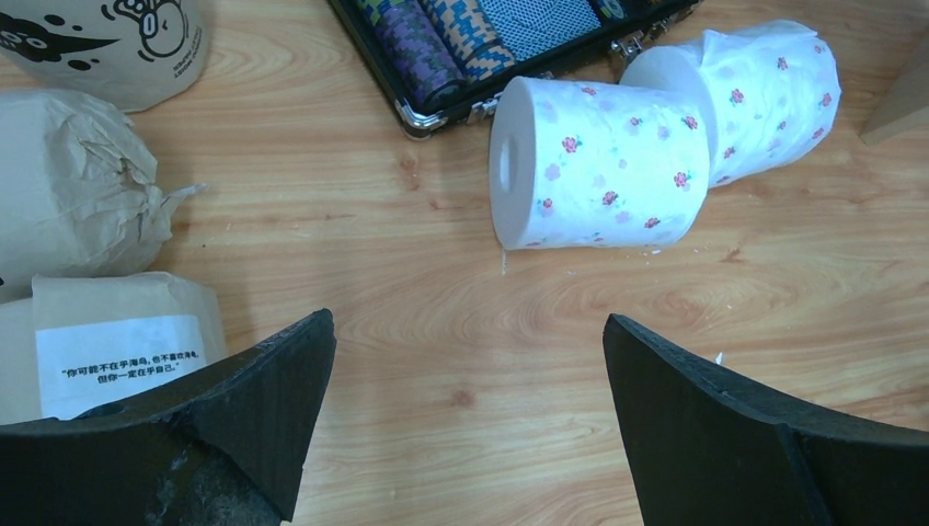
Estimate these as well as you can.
Locate the white label relative to the gripper fingertips. Express the answer as x, y, z in inches on the camera axes x right, y down, z forward.
-6.0, 0.9, 1.9

